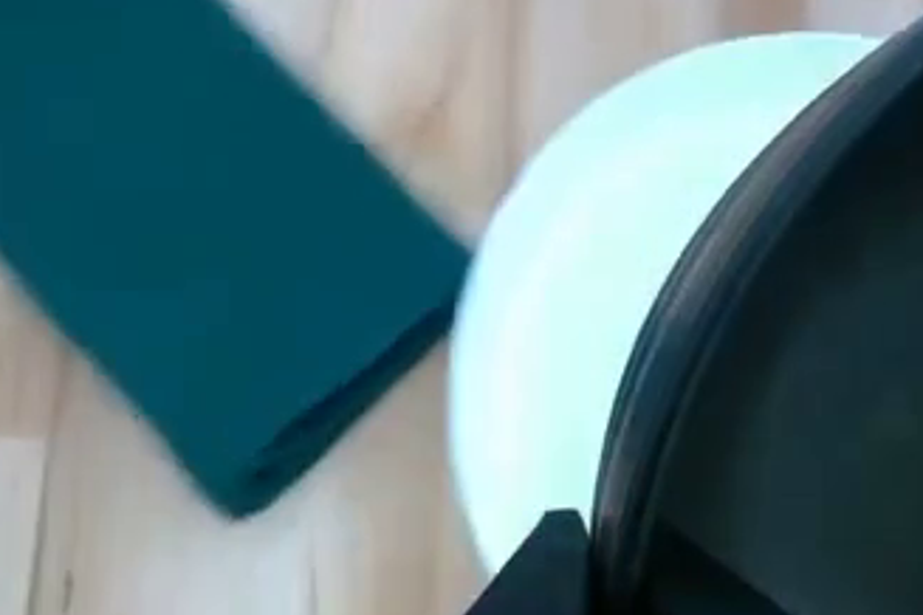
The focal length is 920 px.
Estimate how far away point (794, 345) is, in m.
0.122
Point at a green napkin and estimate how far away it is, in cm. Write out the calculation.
Position in the image: (207, 229)
Endpoints: (8, 258), (250, 37)
Apparent span = √((250 - 8)² + (258 - 37)²) = 328 px
True span ≈ 11.3 cm
Depth = focal length · true span / apparent span = 920 · 11.3 / 328 = 31.7 cm
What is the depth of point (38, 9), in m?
0.315
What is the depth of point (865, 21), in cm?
35.6
